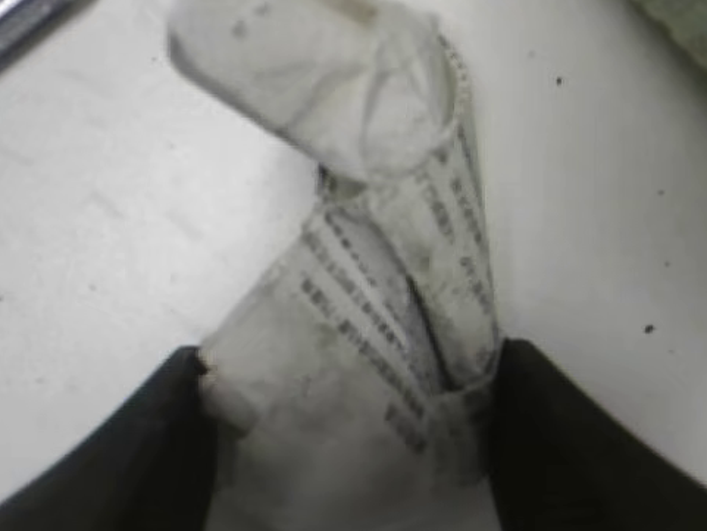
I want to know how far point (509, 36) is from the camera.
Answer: 113 mm
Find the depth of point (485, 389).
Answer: 101 mm
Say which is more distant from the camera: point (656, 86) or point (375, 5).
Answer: Point (656, 86)
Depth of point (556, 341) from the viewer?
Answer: 117 mm
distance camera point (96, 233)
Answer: 115 mm
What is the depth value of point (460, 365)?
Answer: 96 mm
